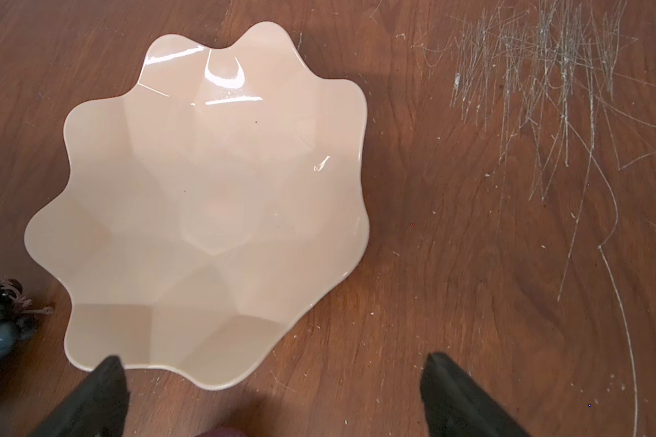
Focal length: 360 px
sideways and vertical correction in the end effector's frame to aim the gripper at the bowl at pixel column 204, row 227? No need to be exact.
6 cm to the left, 8 cm down.
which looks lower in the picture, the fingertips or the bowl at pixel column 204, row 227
The fingertips.
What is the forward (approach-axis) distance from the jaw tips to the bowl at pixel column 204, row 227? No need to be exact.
18 cm.
